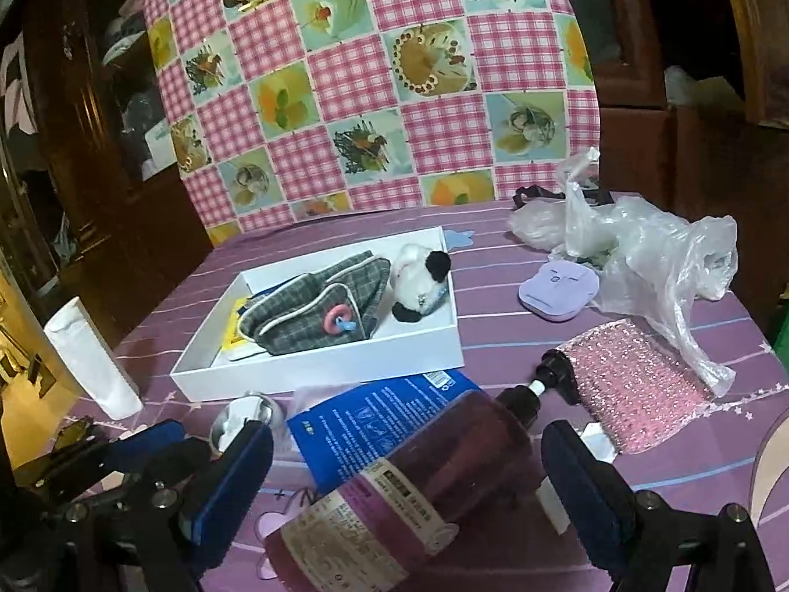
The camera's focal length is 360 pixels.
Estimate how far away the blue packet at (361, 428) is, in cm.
25.3
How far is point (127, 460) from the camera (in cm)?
15.3
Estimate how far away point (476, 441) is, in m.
0.155
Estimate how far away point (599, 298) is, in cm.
27.0
